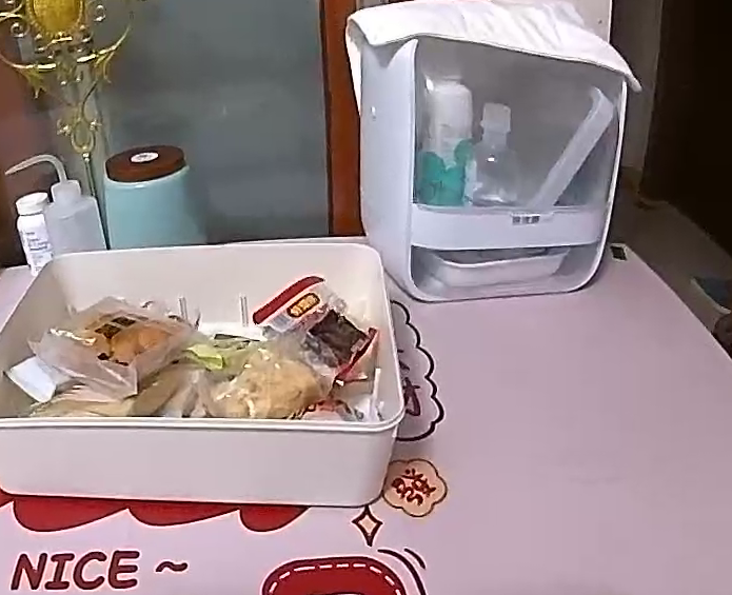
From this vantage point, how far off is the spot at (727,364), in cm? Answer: 63.5
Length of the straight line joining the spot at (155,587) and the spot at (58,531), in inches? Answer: 3.6
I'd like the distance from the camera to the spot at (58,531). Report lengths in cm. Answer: 39.0
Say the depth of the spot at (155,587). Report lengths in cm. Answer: 36.0
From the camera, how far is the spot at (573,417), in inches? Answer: 21.1
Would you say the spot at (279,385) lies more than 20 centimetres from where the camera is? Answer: Yes
